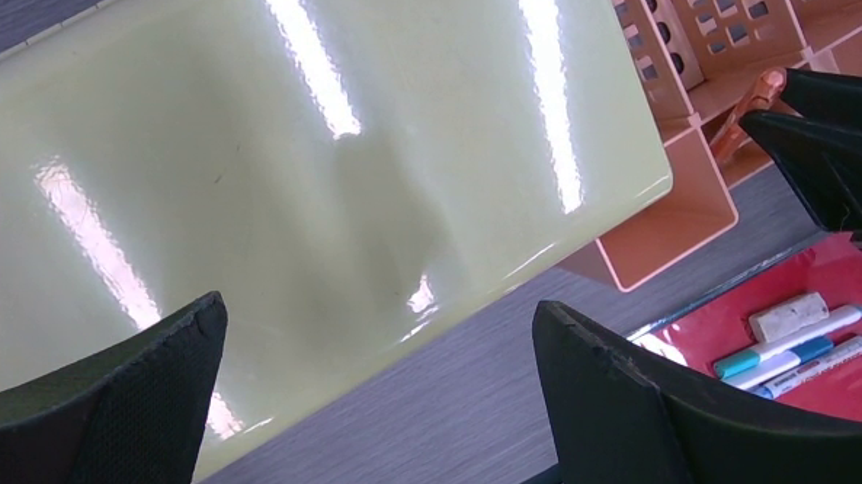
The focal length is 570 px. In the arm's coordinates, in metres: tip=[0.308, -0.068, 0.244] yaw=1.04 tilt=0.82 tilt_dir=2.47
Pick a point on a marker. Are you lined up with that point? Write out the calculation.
Marker: pixel (772, 348)
Going straight down, the gripper lands at: (368, 280)
Error right in the picture ≈ 0.312 m
Error up in the picture ≈ -0.083 m
Picture right, in the arm's axes = (cos(yaw), sin(yaw)) = (cos(1.04), sin(1.04)) = (0.506, 0.862)
Picture up, in the arm's axes = (-sin(yaw), cos(yaw)) = (-0.862, 0.506)
Move = error right · picture right + error up · picture up = 0.312 · (0.506, 0.862) + (-0.083) · (-0.862, 0.506) = (0.229, 0.227) m
Goal = tip + move = (0.308, -0.068) + (0.229, 0.227) = (0.537, 0.159) m
Distance to move = √(0.229² + 0.227²) = 0.322 m
Lined up (within 0.02 m)? 0.322 ≥ 0.02, so no
